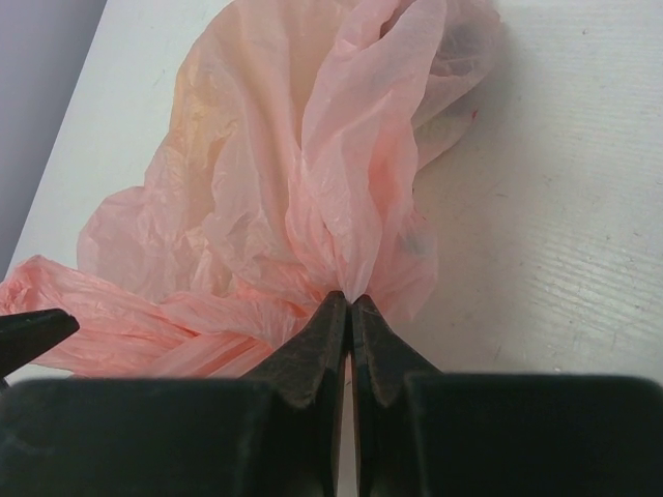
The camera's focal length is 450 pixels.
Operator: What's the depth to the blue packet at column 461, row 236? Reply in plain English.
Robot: This image doesn't seem to have a blue packet in it.
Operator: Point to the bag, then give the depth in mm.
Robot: column 262, row 177, 185 mm
